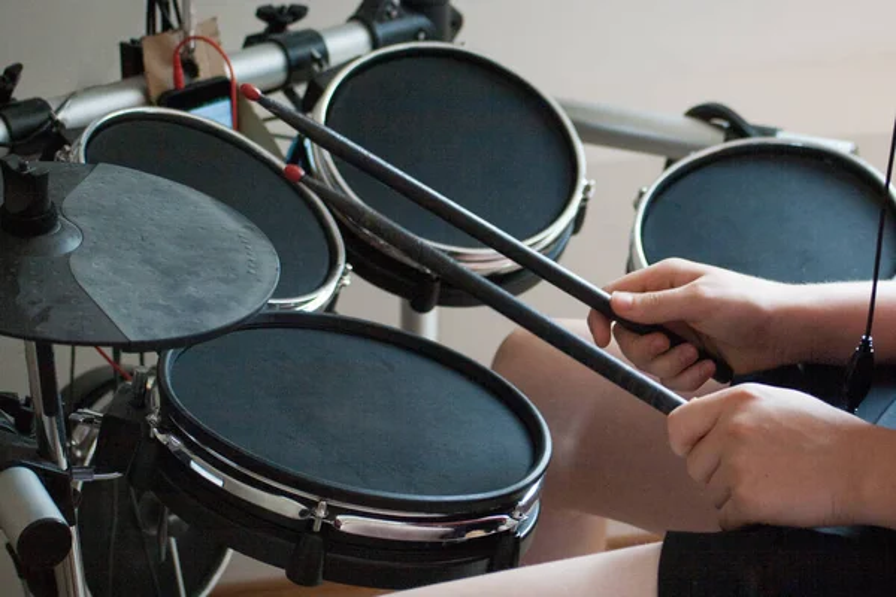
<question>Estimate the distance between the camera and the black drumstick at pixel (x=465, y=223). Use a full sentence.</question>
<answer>The black drumstick at pixel (x=465, y=223) is at a depth of 3.9 ft.</answer>
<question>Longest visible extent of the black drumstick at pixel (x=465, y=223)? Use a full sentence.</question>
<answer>At its longest, the black drumstick at pixel (x=465, y=223) measures roughly 1.3 ft.</answer>
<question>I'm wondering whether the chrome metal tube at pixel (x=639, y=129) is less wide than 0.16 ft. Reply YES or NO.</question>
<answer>YES</answer>
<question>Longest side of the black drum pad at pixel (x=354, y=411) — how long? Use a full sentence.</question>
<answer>Based on the photo, the length of the black drum pad at pixel (x=354, y=411) is estimated at 0.8 ft.</answer>
